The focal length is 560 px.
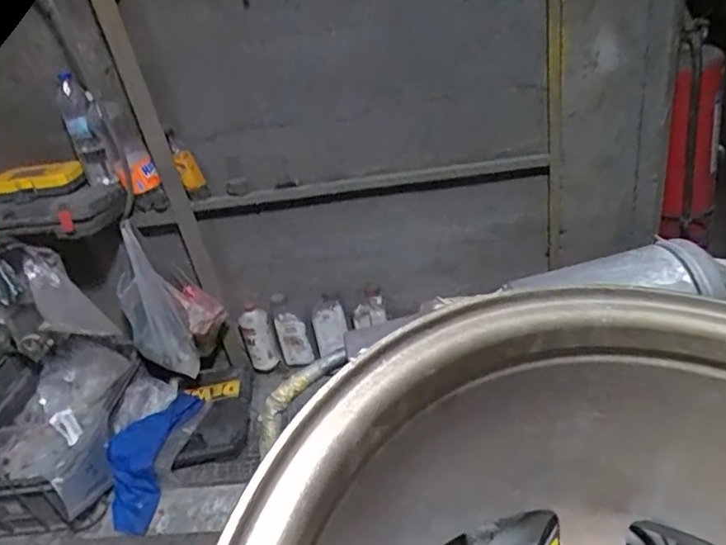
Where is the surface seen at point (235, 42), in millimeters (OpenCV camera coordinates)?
(-274, -496, 1219)

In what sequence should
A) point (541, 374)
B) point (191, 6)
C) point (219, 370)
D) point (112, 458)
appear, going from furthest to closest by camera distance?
point (219, 370) > point (112, 458) > point (191, 6) > point (541, 374)

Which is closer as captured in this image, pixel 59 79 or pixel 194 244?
pixel 59 79

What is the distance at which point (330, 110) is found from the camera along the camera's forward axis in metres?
1.30

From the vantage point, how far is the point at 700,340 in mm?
316

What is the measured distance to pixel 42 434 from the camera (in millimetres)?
1352

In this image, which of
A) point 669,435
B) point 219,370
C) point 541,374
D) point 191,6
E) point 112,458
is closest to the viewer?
point 541,374

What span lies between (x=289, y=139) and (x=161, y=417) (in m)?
0.76

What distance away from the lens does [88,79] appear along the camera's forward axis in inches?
47.62

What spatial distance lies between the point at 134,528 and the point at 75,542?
11.9cm

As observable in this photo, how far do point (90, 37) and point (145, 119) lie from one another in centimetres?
18.7

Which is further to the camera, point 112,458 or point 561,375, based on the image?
point 112,458

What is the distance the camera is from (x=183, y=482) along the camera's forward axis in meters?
1.32

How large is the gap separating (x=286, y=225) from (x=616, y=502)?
1.16 m

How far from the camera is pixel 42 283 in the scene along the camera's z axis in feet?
4.21

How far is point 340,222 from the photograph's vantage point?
1419 mm

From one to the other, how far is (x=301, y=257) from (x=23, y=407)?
776 millimetres

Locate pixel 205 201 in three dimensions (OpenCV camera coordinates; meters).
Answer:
(-0.382, -0.171, 1.374)

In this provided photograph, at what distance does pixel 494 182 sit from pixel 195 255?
30.29 inches

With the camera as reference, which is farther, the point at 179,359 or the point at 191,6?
the point at 179,359

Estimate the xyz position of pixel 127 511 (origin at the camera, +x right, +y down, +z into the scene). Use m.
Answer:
(-0.533, 0.542, 1.291)

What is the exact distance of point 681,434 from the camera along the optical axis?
34.7 centimetres

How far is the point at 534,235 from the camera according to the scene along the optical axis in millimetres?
1423
